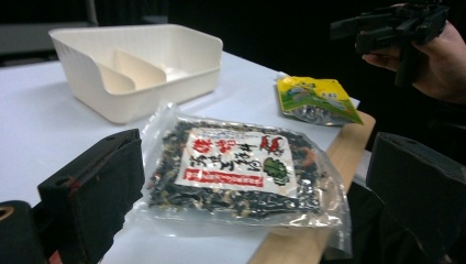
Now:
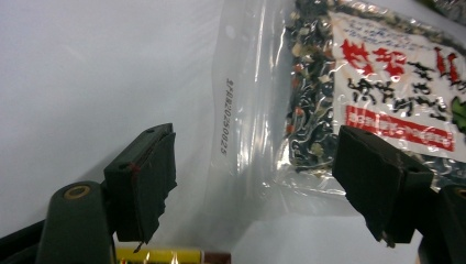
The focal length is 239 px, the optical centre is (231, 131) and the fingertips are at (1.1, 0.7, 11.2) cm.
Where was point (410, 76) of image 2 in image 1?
[234, 150]
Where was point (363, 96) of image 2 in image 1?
[197, 163]
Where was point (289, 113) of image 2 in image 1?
[152, 177]
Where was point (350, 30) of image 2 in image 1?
[201, 134]
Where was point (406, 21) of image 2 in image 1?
[250, 126]
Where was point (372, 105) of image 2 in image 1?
[203, 166]
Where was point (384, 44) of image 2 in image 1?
[223, 138]
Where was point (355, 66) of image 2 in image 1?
[198, 150]
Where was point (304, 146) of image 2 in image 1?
[158, 193]
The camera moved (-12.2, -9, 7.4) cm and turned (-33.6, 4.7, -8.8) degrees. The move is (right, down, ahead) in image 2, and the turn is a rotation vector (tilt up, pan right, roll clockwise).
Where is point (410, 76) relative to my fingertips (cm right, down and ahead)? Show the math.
Match in image 1: (234, 150)
Lens distortion: small
Corrected for the turn = (234, 150) rotated by (33.6, -4.7, 8.8) degrees = (222, -3)
Shift in x = 222 - 410 = -188 px
Pixels from centre = 222 - 231 = -9 px
Depth = (focal length × move right - pixels from centre × move ahead) / shift = (239 × (-12.2) - (-9) × 7.4) / (-188) = (-2915.8 - (-66.6)) / (-188) = -2849.2 / (-188) = 15.2 cm
Right of the camera ≈ 11.5 cm
Down from the camera ≈ -3.6 cm
From the fingertips = (right, down, depth) - fingertips = (11.5, -3.6, 15.2) - (1.1, 0.7, 11.2) = (10.4, -4.3, 4.0) cm
If I closed now, would that point be between the fingertips? no
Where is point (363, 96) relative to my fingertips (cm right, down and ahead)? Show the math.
Match in image 1: (197, 163)
Lens distortion: small
Corrected for the turn = (197, 163) rotated by (33.6, -4.7, 8.8) degrees = (178, 6)
Shift in x = 178 - 363 = -185 px
Pixels from centre = 178 - 231 = -53 px
Depth = (focal length × move right - pixels from centre × move ahead) / shift = (239 × (-12.2) - (-53) × 7.4) / (-185) = (-2915.8 - (-392.2)) / (-185) = -2523.6 / (-185) = 13.6 cm
Right of the camera = (x - centre x) × depth / focal length = (363 - 231) × 13.6 / 239 = 7.5 cm
Down from the camera = (y - centre y) × depth / focal length = (96 - 131) × 13.6 / 239 = -2.0 cm
From the fingertips = (right, down, depth) - fingertips = (7.5, -2.0, 13.6) - (1.1, 0.7, 11.2) = (6.4, -2.7, 2.4) cm
If I closed now, would that point be between the fingertips? no
